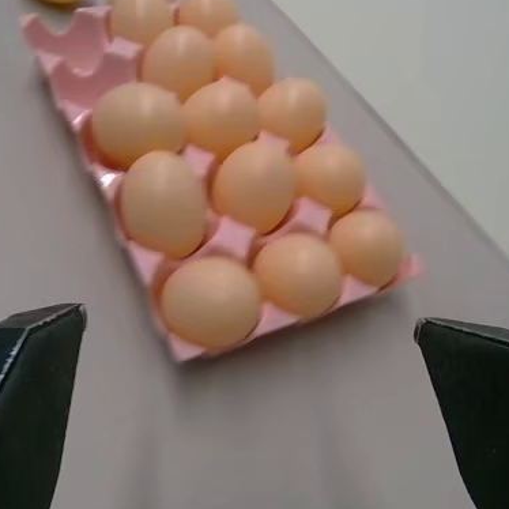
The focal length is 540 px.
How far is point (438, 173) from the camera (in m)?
0.35
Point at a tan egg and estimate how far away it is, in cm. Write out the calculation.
Pixel: (136, 119)
Edge pixels: (93, 136), (180, 108)
Apparent span = sqrt((180 - 93)**2 + (136 - 108)**2) = 91 px
Actual span ~ 4.5 cm
Distance = focal length * actual span / apparent span = 540 * 4.5 / 91 = 26.7 cm
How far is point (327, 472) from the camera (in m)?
0.22
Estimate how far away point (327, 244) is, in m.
0.24
